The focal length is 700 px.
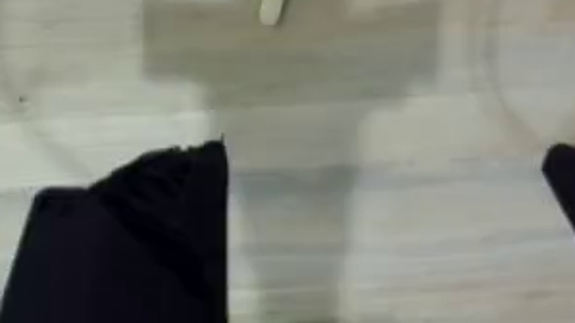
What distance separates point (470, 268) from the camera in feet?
1.73

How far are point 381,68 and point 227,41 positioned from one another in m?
0.11

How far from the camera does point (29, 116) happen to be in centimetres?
46.0

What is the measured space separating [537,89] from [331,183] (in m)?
0.15

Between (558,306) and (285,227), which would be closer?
(285,227)

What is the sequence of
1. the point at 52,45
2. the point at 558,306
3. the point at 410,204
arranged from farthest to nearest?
1. the point at 558,306
2. the point at 410,204
3. the point at 52,45

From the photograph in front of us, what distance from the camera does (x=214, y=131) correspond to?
477 millimetres

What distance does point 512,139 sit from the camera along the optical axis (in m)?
0.50

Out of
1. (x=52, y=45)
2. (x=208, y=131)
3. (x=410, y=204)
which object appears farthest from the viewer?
(x=410, y=204)

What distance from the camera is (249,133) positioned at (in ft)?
1.57

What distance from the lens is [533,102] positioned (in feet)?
1.62

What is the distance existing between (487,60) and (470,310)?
186mm

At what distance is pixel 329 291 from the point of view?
1.711 feet

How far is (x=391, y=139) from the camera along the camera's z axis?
1.615 feet

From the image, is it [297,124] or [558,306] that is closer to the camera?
[297,124]

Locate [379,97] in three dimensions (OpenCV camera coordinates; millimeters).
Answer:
(62, -44, 482)

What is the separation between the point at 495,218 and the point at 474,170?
4.0 centimetres

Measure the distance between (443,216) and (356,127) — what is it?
9.2 cm

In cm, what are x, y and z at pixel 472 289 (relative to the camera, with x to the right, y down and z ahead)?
(13.4, 9.2, 53.3)

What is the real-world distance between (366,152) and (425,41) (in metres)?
0.09

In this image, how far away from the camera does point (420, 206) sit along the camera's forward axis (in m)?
0.51

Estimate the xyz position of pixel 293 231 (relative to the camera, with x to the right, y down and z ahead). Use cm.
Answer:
(0.3, 4.9, 50.5)

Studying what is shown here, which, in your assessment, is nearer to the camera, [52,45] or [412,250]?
[52,45]
